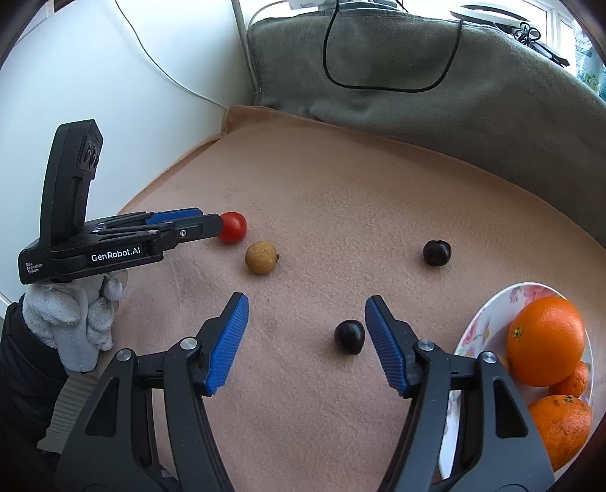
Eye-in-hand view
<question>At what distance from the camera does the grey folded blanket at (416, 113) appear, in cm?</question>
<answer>Somewhere near 22.6 centimeters.</answer>
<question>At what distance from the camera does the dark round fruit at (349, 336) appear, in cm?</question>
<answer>Somewhere near 13.7 centimeters.</answer>
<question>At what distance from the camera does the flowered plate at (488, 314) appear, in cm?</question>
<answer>Somewhere near 11.8 centimeters.</answer>
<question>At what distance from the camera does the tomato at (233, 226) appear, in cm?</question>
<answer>Somewhere near 21.6 centimeters.</answer>
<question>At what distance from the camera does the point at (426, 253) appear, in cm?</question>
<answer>Somewhere near 17.7 centimeters.</answer>
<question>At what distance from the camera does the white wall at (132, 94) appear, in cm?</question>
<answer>Somewhere near 22.4 centimeters.</answer>
